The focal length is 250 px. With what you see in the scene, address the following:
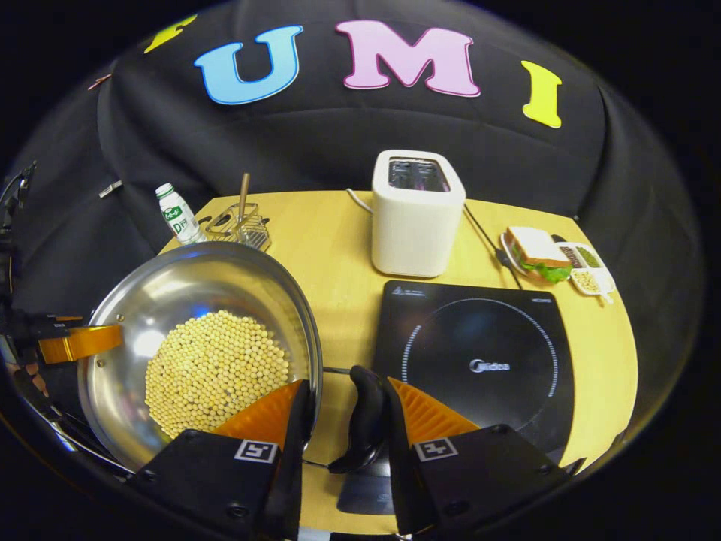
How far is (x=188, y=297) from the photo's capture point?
0.211 m

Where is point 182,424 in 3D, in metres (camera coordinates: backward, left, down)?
(-0.129, 0.156, 0.157)

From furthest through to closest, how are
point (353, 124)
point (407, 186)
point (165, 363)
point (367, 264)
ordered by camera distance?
point (353, 124) > point (367, 264) > point (407, 186) > point (165, 363)

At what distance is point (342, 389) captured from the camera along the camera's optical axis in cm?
27.6

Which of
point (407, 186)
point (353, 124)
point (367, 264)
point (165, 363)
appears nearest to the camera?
point (165, 363)

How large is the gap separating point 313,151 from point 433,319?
0.646 m

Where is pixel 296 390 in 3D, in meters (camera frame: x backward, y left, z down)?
(-0.117, 0.035, 0.076)

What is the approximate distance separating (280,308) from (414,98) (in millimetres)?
686

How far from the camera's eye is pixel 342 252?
1.557 ft

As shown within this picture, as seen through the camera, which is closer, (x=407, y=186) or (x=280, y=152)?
(x=407, y=186)

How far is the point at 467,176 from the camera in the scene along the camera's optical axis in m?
0.673

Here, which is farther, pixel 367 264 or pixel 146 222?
pixel 146 222

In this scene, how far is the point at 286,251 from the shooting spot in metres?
0.490

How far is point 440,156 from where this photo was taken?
41.6cm

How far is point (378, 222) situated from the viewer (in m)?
0.342

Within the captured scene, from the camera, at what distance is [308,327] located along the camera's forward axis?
0.451ft

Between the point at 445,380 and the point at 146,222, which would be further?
the point at 146,222

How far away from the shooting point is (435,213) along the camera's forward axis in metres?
0.299

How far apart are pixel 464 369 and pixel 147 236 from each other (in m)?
1.144

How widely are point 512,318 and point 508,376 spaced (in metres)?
0.093

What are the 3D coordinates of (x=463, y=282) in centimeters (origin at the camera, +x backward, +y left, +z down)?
(-39.7, -17.9, 2.3)

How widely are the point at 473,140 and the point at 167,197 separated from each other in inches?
32.01

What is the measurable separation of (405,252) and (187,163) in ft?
2.592
